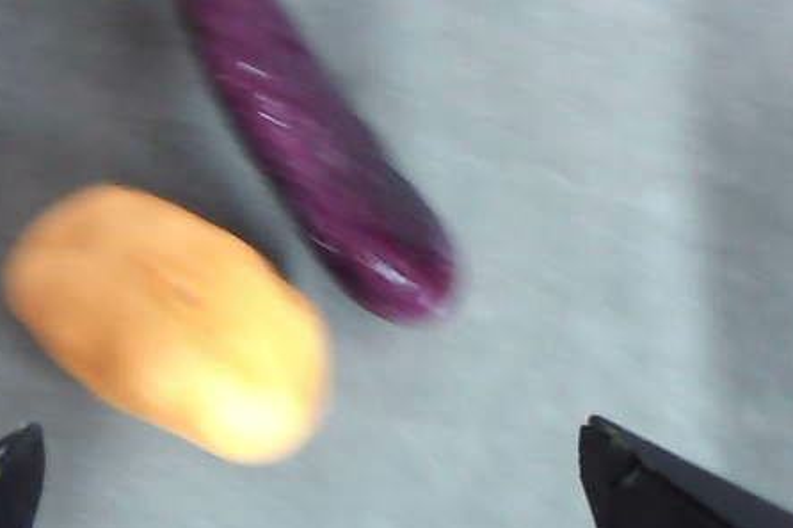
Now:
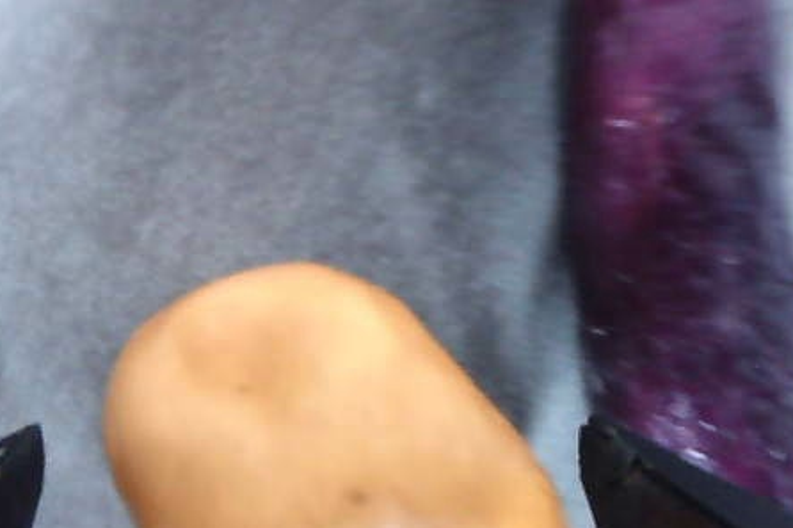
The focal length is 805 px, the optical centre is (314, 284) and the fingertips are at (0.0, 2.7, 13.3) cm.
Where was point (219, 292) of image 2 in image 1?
[53, 210]
